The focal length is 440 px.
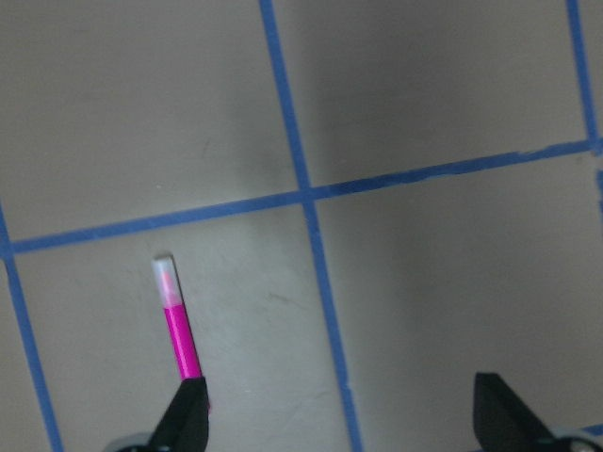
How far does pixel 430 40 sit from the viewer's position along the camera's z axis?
342mm

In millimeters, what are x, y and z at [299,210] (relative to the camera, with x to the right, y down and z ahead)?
(-4, -14, 349)

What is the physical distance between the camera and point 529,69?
1.140ft

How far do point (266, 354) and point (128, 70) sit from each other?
248mm

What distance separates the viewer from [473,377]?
14.44 inches

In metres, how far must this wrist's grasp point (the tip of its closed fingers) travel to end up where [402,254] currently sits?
0.21

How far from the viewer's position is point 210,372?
14.06 inches

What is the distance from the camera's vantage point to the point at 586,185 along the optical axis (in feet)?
1.17

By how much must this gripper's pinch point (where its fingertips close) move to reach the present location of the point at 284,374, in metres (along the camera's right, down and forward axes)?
(-0.029, 0.063, 0.199)

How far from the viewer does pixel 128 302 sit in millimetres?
349

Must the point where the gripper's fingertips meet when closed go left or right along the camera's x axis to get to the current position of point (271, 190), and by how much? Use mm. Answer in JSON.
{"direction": "left", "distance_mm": 38}

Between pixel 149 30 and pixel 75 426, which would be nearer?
pixel 149 30

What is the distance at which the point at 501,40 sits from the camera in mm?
345

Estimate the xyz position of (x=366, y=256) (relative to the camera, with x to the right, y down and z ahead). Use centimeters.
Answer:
(5.0, 2.3, 35.5)

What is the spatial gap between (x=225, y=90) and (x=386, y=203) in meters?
0.15

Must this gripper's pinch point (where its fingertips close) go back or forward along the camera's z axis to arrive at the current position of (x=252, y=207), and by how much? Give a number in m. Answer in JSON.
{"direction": "forward", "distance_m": 0.187}

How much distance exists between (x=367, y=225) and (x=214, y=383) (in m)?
0.18

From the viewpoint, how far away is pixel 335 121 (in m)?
0.34

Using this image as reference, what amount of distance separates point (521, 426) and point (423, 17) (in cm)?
31.6

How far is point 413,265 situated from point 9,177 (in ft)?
1.07

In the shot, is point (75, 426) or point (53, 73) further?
point (75, 426)

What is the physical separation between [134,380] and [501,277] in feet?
1.02

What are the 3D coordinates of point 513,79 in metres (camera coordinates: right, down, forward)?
(0.167, -0.118, 0.348)

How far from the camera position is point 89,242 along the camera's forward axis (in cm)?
34.4
